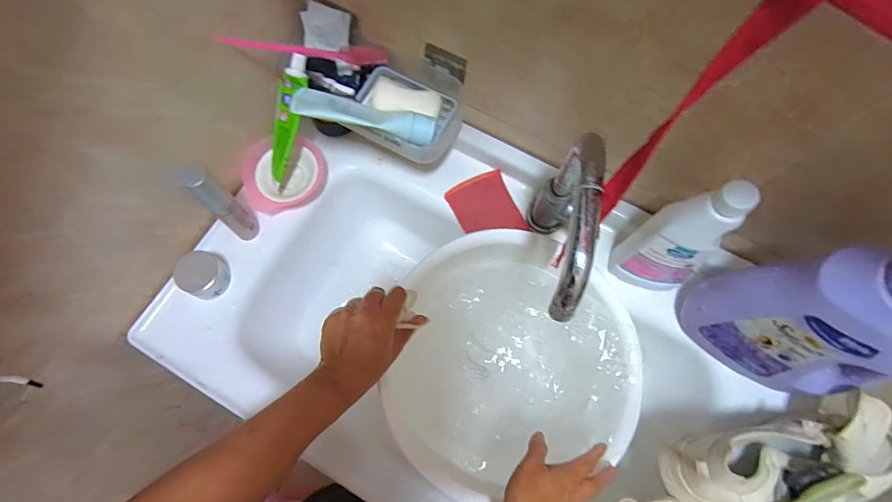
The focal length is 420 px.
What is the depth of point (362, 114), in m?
0.49
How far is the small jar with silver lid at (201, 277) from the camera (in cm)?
56.2
